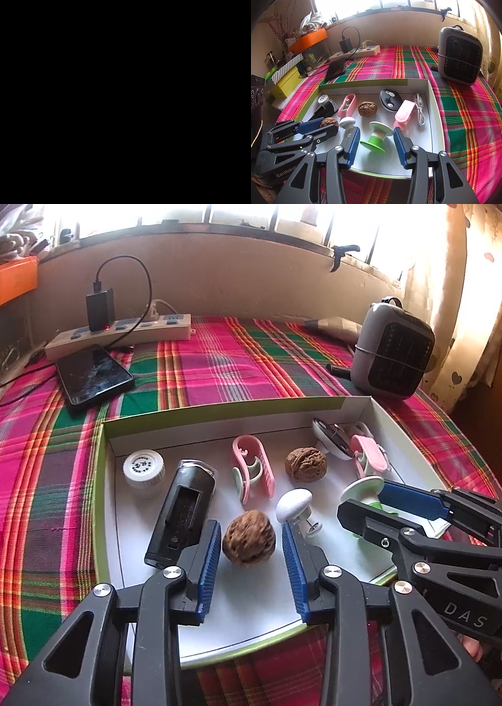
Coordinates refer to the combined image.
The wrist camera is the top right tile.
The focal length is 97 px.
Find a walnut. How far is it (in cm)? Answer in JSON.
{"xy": [367, 108], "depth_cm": 14.3}
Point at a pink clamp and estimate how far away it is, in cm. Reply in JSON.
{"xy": [403, 115], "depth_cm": 12.2}
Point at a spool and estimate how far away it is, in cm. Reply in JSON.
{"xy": [376, 138], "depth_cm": 10.8}
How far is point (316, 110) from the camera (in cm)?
19.8
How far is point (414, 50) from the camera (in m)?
0.345
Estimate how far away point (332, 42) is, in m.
0.471
